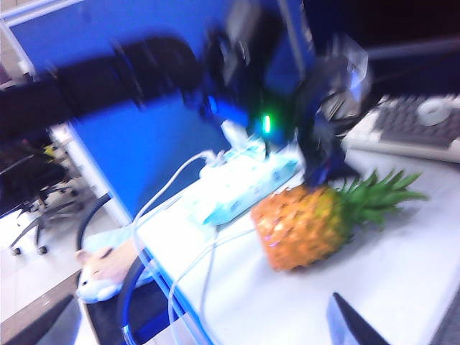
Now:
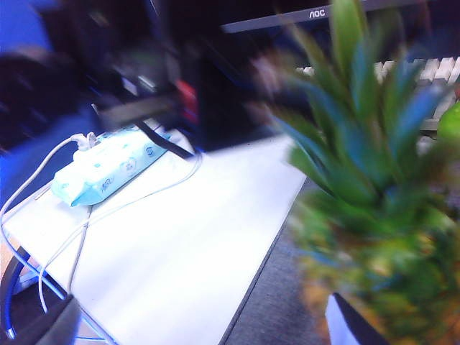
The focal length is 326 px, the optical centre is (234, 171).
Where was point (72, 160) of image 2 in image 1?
[199, 176]
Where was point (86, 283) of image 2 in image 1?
[217, 311]
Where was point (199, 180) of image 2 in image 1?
hidden
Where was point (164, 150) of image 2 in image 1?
[291, 175]
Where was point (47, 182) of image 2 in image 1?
[176, 192]
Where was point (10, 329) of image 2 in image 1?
[126, 326]
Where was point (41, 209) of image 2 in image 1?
[170, 220]
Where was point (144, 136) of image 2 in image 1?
[271, 160]
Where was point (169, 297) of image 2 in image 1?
out of view
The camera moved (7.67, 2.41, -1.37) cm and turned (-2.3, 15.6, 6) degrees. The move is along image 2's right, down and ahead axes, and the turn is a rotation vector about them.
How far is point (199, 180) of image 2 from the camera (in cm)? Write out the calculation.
In image 1: hidden, so can't triangulate
Depth ≈ 55.7 cm
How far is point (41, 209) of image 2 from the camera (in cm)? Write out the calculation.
In image 1: (170, 220)
Lens distortion: small
With the camera's turn undone = (170, 220) rotated by (2.3, -15.6, -6) degrees = (76, 223)
Disparity in x = 76 − 41 = 35 px
Pixels from centre = 76 − 234 = -158 px
Depth = (focal length × move right − pixels from centre × move ahead) / disparity = (326 × 7.67 − (-158) × (-1.37)) / 35 = (2500.42 − 216.46) / 35 = 2283.96 / 35 = 65.3 cm
